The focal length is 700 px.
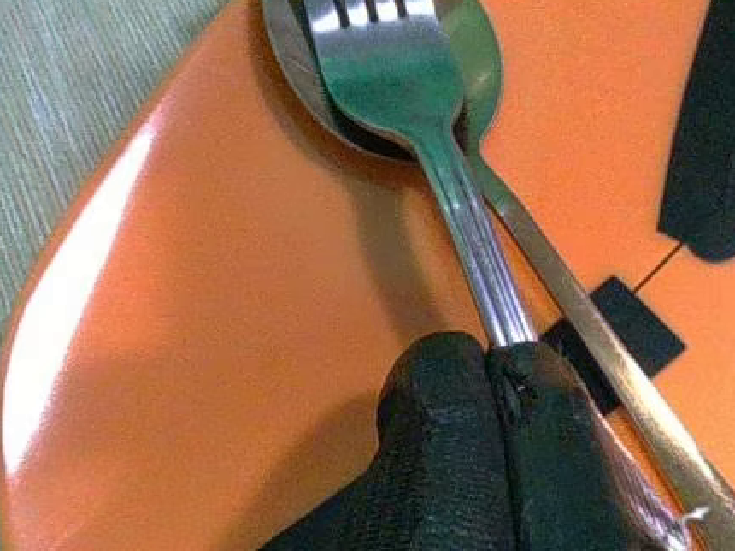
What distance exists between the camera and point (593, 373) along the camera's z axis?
4.52 inches

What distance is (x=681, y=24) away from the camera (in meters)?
0.137

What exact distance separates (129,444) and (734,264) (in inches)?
4.23

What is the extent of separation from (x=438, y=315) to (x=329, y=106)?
4.3 cm

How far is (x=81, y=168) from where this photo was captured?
0.482ft

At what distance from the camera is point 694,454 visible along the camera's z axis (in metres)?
0.105

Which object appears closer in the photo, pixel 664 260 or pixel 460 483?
pixel 460 483

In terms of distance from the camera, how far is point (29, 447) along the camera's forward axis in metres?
0.116

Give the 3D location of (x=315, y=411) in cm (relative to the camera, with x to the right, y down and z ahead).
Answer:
(-0.8, 2.2, 11.4)

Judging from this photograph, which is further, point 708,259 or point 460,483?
point 708,259

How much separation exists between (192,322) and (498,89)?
0.070 m

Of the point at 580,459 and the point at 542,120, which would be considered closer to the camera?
the point at 580,459

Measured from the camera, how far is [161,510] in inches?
4.32

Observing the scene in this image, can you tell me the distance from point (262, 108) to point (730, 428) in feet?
0.331

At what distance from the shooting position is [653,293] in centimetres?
11.9

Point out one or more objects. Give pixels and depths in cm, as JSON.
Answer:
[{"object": "spoon", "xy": [611, 339], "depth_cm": 11.4}]

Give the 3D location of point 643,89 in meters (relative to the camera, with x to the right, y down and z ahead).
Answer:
(0.054, -0.036, 0.133)

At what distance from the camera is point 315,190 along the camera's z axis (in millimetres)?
128
